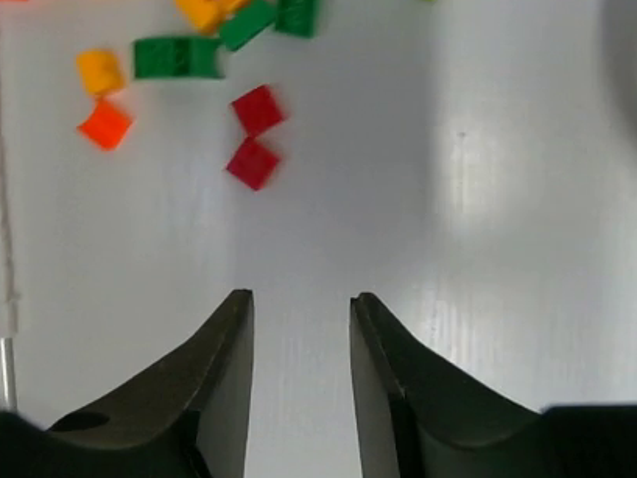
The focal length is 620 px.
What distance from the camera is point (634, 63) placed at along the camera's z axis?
0.738ft

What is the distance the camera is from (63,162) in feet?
0.857

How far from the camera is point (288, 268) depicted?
257 millimetres

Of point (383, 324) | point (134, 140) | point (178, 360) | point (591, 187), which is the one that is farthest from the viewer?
point (134, 140)

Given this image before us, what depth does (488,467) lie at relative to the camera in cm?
4.5

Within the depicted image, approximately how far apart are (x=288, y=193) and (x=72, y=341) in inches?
4.78

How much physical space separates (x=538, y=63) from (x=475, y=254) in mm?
77

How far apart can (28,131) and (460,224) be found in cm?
18.6

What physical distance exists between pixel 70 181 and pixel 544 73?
199 mm

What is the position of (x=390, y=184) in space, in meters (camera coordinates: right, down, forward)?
(0.028, -0.022, 0.245)

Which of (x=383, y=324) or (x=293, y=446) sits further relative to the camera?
(x=293, y=446)

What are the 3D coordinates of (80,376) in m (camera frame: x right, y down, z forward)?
(-0.109, 0.062, 0.279)

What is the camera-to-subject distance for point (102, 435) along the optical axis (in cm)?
7.0

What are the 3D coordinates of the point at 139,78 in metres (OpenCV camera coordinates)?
(-0.071, -0.063, 0.239)

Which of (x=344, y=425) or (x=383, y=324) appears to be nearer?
(x=383, y=324)

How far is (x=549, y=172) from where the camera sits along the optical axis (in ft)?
0.774

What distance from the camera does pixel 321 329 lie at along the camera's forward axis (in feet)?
0.853

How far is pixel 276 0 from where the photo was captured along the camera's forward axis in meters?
0.233

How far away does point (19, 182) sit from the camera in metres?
0.265

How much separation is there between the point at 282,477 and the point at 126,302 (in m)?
0.104

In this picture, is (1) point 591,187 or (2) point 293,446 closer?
(1) point 591,187

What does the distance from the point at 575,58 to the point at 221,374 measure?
0.629 ft

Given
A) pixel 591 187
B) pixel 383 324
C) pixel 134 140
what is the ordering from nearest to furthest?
pixel 383 324, pixel 591 187, pixel 134 140
